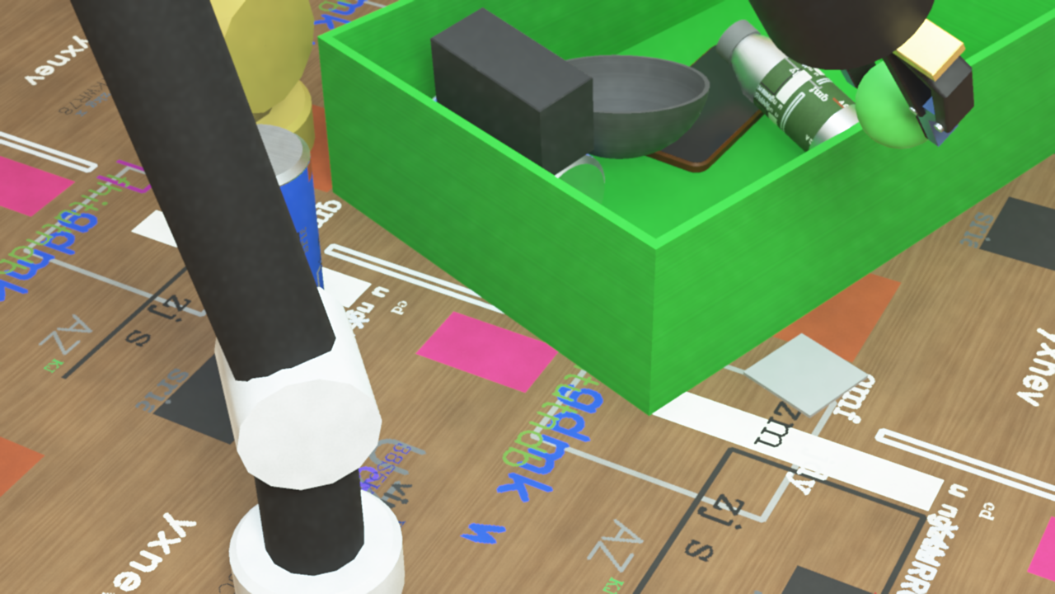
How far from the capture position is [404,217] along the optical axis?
45.22 inches

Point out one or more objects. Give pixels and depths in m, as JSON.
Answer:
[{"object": "box", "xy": [514, 90], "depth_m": 1.070}, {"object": "bowl", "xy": [641, 93], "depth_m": 1.212}]

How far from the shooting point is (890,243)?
1133mm

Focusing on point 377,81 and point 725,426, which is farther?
point 377,81

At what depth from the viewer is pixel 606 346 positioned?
1.035 metres

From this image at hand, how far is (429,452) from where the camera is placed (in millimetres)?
1011

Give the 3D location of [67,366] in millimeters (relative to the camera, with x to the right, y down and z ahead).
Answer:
(-274, 41, 1072)

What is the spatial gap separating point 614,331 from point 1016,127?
1.107ft

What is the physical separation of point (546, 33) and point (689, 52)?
125 millimetres

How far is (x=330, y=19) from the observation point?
54.56 inches

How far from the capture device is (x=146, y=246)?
45.81 inches

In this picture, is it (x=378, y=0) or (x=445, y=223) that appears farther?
(x=378, y=0)

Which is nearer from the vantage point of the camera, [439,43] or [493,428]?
[493,428]

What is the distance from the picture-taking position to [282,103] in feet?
4.033

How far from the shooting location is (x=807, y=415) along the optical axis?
1.030m

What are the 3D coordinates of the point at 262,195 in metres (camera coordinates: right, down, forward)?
(-0.111, -0.042, 0.757)

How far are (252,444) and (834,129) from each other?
521 millimetres

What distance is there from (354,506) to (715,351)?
26.5cm
